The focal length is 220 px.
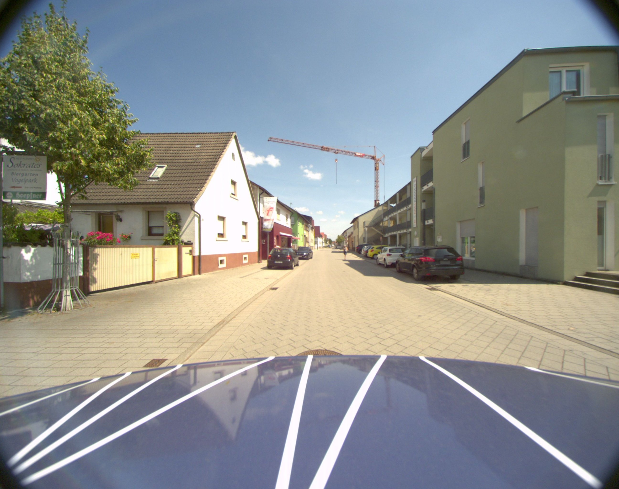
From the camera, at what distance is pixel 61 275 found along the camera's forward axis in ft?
18.8

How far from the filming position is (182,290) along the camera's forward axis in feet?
26.4

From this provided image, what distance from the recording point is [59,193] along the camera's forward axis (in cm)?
493

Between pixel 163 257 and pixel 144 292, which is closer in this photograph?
pixel 144 292

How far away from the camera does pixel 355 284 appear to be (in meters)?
9.17

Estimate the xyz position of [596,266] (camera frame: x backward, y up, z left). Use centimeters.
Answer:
(-727, -67, -956)

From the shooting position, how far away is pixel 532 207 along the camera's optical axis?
8535 mm

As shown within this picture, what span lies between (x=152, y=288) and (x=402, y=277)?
438 inches

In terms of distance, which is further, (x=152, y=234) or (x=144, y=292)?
(x=152, y=234)

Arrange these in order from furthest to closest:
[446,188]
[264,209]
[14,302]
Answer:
1. [264,209]
2. [446,188]
3. [14,302]

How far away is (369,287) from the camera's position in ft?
28.3

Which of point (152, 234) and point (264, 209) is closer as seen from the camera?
point (152, 234)

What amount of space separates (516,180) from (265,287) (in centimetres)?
1149

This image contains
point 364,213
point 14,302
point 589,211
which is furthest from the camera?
point 364,213

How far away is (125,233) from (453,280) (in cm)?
1530

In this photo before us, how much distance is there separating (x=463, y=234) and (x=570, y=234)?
239 inches

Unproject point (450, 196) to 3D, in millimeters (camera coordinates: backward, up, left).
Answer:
(-14397, 3342, -9286)

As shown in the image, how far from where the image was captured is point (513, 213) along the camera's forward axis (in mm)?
9451

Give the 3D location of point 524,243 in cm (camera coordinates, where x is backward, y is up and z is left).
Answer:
(-905, 14, -891)

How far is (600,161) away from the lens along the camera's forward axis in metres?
7.32

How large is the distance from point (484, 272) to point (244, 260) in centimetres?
1452

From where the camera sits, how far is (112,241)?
9847mm

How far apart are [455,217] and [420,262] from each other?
7271 mm
